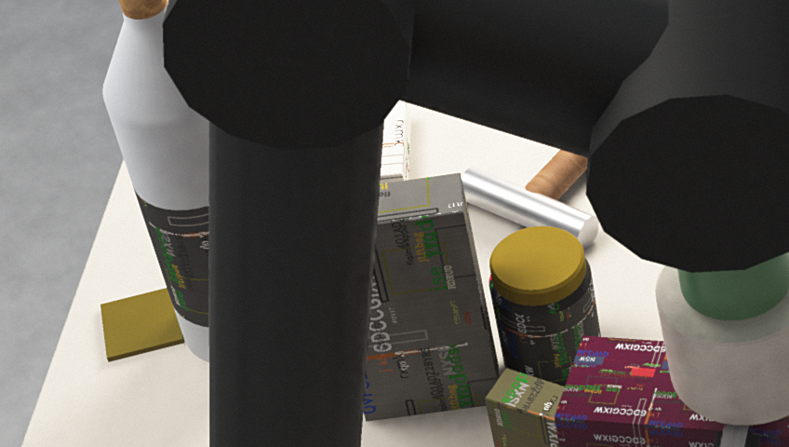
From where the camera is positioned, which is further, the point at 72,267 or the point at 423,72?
the point at 72,267

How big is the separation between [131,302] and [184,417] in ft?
0.41

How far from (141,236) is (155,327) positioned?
0.11 m

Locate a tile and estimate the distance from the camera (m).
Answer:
(140, 324), 1.642 m

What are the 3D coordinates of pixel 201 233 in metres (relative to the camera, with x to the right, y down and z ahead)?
(-0.130, 0.007, 1.512)

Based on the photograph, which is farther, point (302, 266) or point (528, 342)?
point (528, 342)

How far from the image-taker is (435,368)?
59.34 inches

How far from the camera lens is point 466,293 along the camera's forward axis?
1459 millimetres

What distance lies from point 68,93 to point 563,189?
4.809 ft

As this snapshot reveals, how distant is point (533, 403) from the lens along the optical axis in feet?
4.67

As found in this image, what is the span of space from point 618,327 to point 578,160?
0.16 m

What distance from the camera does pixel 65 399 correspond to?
5.269 ft

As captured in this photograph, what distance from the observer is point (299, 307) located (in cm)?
110.6

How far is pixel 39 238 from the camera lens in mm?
2803

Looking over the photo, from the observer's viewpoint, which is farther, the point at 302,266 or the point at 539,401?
the point at 539,401

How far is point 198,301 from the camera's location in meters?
1.56

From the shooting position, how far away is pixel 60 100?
9.832 feet

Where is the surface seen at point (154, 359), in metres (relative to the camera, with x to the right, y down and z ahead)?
(-0.173, 0.098, 1.620)
